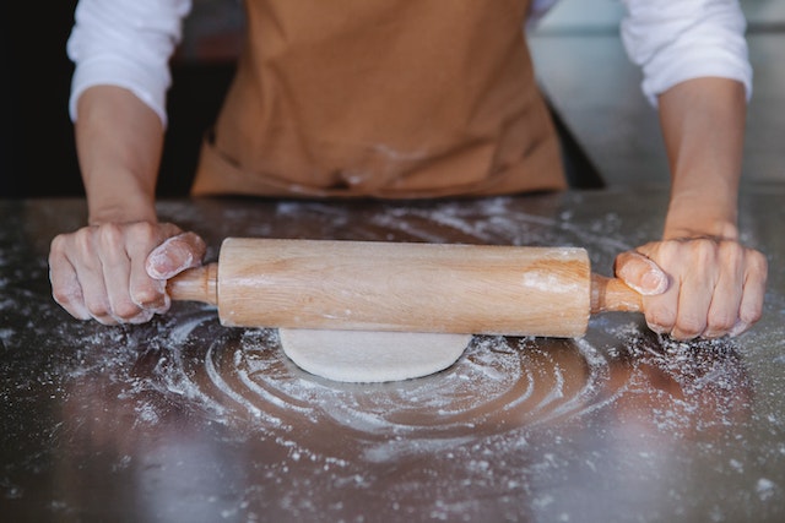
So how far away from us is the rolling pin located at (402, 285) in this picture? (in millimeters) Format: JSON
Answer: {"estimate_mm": 889}
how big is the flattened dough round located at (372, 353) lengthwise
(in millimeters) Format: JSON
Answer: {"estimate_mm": 119}
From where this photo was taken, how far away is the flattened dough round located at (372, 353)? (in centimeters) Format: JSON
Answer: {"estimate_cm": 89.7}
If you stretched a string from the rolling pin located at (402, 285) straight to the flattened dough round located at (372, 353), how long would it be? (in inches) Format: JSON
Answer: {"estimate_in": 2.0}
